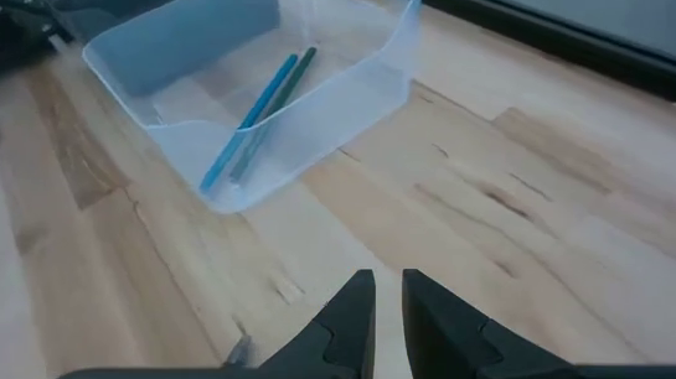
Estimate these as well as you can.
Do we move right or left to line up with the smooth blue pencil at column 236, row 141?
left
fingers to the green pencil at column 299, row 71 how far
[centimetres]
27.7
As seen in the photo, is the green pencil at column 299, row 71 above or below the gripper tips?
above
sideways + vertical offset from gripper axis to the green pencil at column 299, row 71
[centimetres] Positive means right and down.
-5.3, -5.0
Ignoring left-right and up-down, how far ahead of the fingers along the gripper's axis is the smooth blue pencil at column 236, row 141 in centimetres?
12.5
